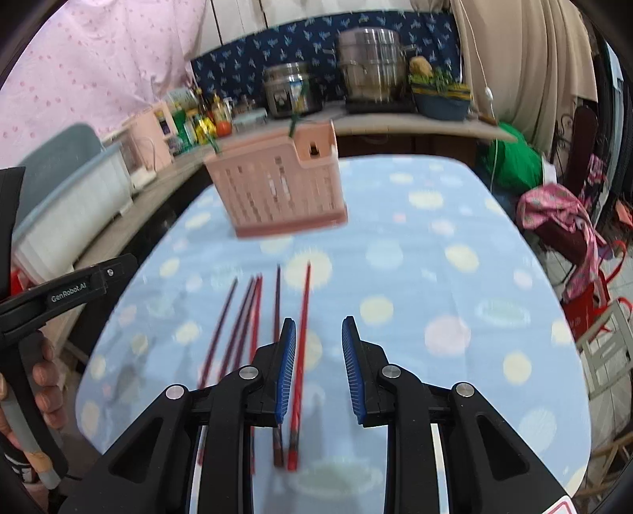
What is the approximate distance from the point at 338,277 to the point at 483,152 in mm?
945

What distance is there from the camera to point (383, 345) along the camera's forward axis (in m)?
0.221

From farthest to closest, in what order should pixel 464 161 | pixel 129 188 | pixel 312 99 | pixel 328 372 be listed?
pixel 312 99
pixel 464 161
pixel 129 188
pixel 328 372

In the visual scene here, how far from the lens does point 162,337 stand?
0.273 m

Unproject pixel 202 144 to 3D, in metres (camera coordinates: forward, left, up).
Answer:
(0.915, 0.517, 0.544)

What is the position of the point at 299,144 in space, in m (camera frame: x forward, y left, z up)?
(0.333, 0.028, 0.180)

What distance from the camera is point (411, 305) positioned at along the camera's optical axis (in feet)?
0.805

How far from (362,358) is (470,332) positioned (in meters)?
0.184

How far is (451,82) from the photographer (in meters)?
0.573

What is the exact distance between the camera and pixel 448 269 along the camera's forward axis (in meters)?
0.266

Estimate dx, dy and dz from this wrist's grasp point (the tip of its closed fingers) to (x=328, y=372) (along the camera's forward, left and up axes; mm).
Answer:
(84, -8, -63)

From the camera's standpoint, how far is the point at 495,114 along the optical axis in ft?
2.742

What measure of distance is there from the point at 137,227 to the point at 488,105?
125.4 centimetres

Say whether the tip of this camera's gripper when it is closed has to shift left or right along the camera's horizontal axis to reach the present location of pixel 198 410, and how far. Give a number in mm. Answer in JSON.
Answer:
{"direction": "left", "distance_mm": 40}

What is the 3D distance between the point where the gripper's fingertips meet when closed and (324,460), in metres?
0.125

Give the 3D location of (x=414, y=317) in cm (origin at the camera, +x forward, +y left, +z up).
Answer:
(23.4, -9.9, -5.3)

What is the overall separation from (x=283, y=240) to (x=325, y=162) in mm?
131

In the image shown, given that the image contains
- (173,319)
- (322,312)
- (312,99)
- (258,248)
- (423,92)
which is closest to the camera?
(322,312)

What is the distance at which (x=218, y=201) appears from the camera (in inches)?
20.80

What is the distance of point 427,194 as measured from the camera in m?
0.388

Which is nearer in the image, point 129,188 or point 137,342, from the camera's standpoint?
point 137,342

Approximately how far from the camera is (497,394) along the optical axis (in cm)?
15.4

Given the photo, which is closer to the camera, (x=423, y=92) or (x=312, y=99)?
(x=423, y=92)

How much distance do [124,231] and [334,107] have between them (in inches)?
40.31

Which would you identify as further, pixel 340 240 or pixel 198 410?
pixel 340 240

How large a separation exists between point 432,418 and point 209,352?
9.89 inches

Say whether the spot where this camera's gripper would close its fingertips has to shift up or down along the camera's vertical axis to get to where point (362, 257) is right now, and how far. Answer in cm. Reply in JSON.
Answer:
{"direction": "up", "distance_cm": 4.7}
